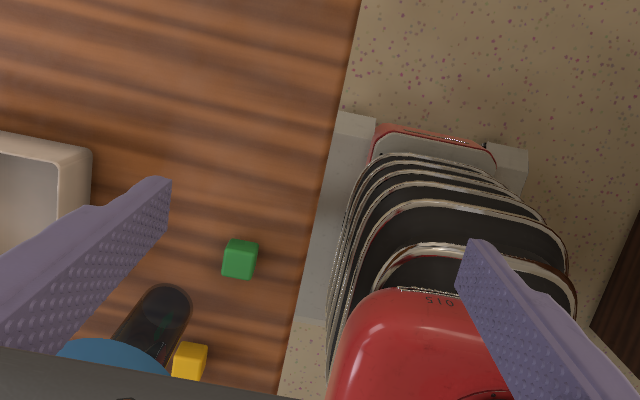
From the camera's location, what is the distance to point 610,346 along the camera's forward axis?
1.377 m

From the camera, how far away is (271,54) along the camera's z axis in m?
0.494

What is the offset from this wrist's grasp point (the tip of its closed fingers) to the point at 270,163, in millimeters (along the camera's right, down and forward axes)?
(-54, -55, 321)

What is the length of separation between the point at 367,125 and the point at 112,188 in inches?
29.70

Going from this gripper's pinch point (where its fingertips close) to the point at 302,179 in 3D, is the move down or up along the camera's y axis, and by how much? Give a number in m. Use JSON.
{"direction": "up", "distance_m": 0.038}

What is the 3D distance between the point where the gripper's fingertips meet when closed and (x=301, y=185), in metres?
0.330

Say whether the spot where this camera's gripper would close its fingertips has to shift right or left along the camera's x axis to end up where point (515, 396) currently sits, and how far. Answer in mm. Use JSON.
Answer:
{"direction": "right", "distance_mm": 60}

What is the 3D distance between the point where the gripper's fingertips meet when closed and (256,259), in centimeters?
36.0

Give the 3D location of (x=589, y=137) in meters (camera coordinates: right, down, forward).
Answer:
(0.743, -0.172, 1.313)

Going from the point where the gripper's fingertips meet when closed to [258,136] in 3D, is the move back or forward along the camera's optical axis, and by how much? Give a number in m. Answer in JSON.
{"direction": "forward", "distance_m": 0.312}

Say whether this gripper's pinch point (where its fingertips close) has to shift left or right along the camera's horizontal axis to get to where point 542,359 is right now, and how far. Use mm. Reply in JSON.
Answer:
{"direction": "right", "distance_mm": 63}

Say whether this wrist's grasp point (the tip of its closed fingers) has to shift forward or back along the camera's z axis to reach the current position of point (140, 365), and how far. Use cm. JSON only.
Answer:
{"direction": "forward", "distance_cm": 18.2}

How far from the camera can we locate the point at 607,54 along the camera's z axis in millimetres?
1247

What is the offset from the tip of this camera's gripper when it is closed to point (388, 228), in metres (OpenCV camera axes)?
(0.112, 0.031, 0.561)

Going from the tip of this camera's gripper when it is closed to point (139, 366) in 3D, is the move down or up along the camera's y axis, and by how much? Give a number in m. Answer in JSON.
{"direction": "down", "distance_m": 0.121}

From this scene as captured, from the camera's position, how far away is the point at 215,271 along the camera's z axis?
570 mm

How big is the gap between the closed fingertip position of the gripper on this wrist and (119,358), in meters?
0.263

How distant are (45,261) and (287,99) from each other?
0.410m

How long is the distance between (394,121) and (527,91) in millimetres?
362

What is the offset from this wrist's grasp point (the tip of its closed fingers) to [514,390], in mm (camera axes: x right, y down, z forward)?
(60, 43, -63)
